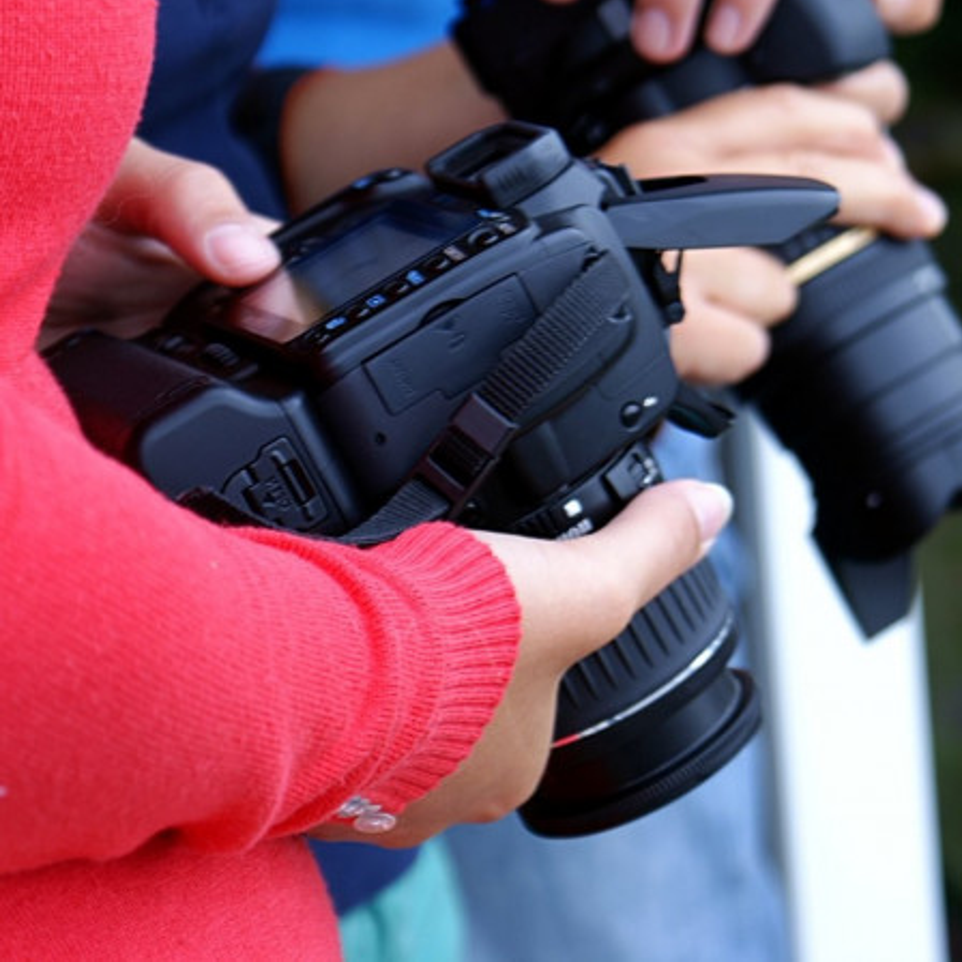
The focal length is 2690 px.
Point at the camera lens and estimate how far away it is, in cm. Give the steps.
Pixel: (898, 413)
Edge pixels: (817, 232), (907, 606)
Size in the image = √((907 - 817)² + (606 - 232)²) = 385 px
Actual size ≈ 11.7 cm
Depth = focal length · actual size / size in the image = 2690 · 11.7 / 385 = 81.7 cm
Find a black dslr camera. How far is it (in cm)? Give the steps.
Pixel: (467, 409)
Edge pixels: (280, 241), (756, 705)
Size in the image = √((756 - 280)² + (705 - 241)²) = 665 px
Actual size ≈ 16.6 cm
Depth = focal length · actual size / size in the image = 2690 · 16.6 / 665 = 67.1 cm
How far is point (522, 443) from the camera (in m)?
0.666
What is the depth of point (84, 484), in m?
0.552
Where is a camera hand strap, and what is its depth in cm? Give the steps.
Pixel: (484, 413)
Edge pixels: (226, 525), (625, 297)
Size in the image = √((625 - 226)² + (525 - 297)²) = 460 px
Actual size ≈ 11.2 cm
Depth = focal length · actual size / size in the image = 2690 · 11.2 / 460 = 65.5 cm
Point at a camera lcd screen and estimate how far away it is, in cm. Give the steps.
Pixel: (346, 269)
Edge pixels: (235, 325), (471, 211)
Size in the image = √((471 - 235)² + (325 - 211)²) = 262 px
Actual size ≈ 6.7 cm
Depth = focal length · actual size / size in the image = 2690 · 6.7 / 262 = 68.8 cm
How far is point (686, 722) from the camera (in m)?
0.700
